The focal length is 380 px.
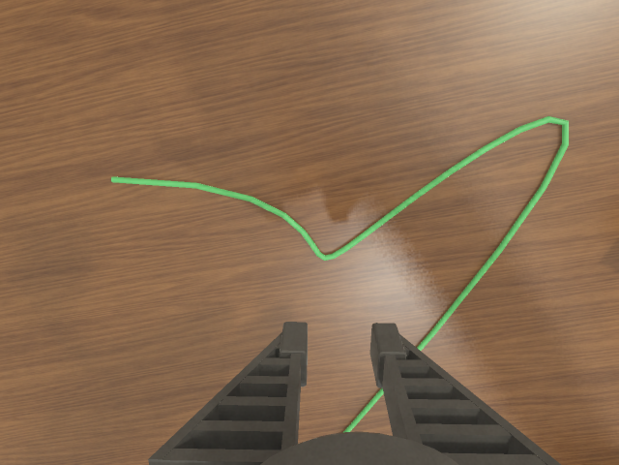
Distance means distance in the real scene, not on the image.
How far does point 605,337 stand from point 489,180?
0.128m

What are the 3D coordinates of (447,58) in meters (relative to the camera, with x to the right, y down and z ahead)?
(0.068, -0.086, 0.190)

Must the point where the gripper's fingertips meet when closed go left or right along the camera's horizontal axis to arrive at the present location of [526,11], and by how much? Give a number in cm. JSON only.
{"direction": "right", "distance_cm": 9.1}

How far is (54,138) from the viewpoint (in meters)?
0.210

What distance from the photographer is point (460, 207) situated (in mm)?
213

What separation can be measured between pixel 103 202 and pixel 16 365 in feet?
0.459

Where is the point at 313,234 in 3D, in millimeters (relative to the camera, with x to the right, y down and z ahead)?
(3, 1, 222)

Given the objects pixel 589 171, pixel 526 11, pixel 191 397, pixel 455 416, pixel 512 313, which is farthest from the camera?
pixel 191 397

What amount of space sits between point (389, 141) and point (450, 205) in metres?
0.050

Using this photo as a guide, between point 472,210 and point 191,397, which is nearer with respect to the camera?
point 472,210

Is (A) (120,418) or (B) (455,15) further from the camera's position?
(A) (120,418)

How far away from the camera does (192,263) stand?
231 mm

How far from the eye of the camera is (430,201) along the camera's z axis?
21.3 centimetres

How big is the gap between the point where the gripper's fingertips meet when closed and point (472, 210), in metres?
0.112

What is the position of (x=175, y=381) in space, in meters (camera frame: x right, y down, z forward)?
(-0.091, 0.101, 0.259)

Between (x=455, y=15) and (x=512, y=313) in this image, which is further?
(x=512, y=313)

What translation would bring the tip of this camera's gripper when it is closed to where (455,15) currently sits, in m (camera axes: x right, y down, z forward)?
(0.058, -0.147, 0.027)

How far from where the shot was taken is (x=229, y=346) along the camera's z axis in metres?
0.248

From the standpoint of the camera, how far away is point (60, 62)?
0.649 feet

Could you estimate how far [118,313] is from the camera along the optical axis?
0.244 meters

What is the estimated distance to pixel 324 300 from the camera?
0.235 m

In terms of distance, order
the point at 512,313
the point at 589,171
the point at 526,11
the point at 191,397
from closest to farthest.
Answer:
the point at 526,11 → the point at 589,171 → the point at 512,313 → the point at 191,397

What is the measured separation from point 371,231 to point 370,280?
0.032 m

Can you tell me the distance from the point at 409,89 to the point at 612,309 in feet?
0.588

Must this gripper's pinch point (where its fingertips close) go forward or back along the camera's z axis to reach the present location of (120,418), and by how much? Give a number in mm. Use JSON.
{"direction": "forward", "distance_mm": 115}

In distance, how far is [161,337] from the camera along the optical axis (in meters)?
0.248

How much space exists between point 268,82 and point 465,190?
120 millimetres
